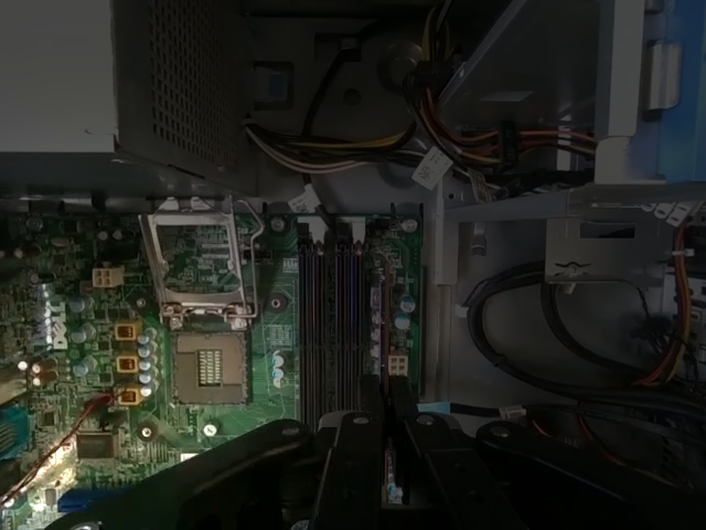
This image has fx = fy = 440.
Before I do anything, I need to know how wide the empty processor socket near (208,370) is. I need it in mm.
roughly 38 mm
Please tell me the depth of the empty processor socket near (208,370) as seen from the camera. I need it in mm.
roughly 243 mm
